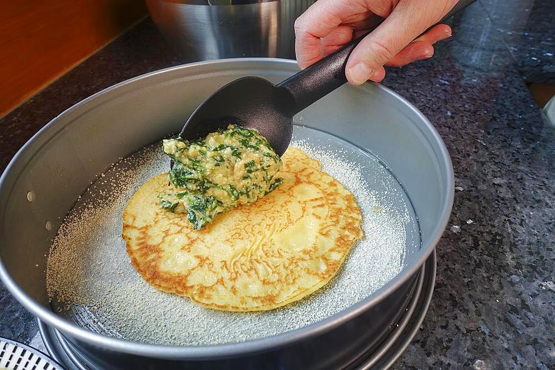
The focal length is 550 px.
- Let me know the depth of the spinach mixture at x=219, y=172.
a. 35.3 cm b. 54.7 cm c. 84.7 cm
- a
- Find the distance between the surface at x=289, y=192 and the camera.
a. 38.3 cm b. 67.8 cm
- a
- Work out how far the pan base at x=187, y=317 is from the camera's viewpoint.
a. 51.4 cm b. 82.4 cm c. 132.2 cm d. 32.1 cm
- d
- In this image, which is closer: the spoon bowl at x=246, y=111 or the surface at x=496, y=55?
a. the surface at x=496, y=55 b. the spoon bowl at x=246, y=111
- b
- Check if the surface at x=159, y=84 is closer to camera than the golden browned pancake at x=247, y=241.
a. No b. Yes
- a
